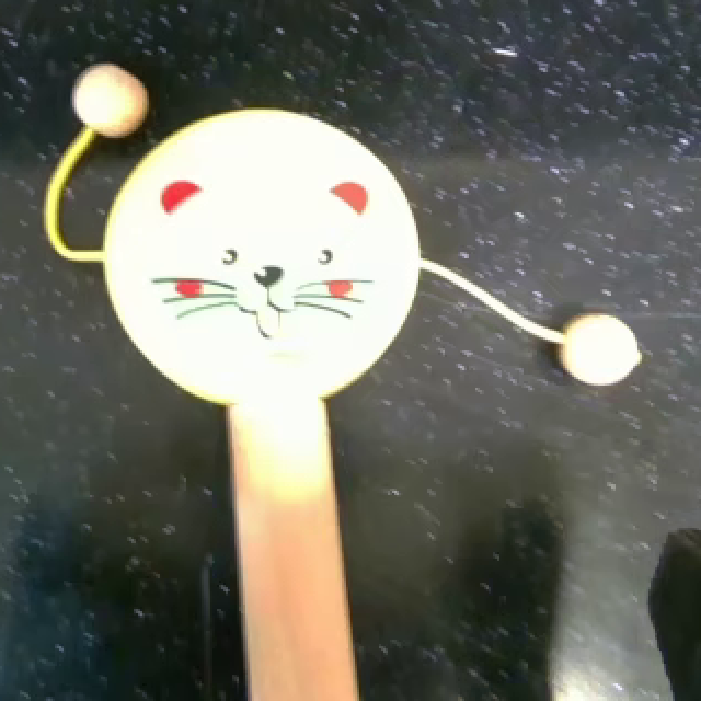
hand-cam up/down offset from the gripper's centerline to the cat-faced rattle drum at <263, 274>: Up: 30 mm.
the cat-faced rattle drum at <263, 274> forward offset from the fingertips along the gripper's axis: 21 mm.
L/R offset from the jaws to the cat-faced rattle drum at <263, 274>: Left: 8 mm.
